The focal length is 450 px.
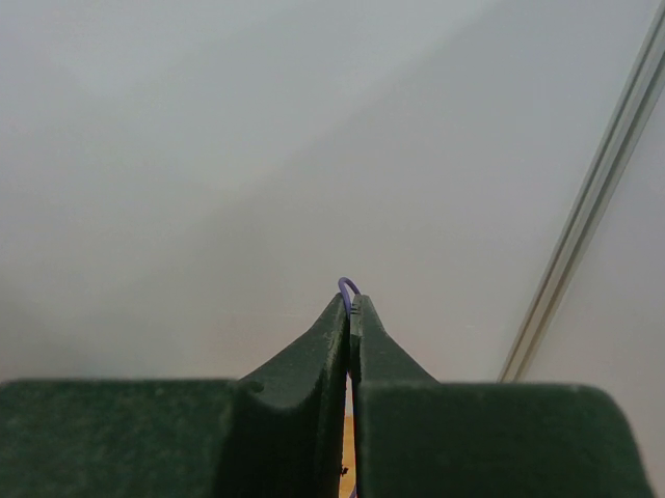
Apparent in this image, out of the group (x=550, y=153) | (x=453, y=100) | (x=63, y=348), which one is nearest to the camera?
(x=453, y=100)

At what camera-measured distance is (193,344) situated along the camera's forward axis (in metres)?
0.733

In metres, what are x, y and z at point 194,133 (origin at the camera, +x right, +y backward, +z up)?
(-0.166, -0.560, 0.142)

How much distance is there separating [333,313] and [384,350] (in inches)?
1.17

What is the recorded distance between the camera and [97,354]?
73.6 cm

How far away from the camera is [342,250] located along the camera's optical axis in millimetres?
653

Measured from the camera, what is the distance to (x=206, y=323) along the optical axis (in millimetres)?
713

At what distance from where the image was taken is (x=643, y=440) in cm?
49.1

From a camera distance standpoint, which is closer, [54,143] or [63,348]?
[54,143]

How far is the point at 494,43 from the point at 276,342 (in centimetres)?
53.7

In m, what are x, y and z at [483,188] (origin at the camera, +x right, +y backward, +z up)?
(0.211, -0.606, 0.085)

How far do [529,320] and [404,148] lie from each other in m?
0.371

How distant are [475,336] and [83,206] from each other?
0.620m

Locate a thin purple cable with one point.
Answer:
[348,283]

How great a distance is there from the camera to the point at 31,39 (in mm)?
505

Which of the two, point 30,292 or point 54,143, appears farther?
point 30,292

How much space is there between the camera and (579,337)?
2.031 feet

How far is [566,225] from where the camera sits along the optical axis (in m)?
0.636
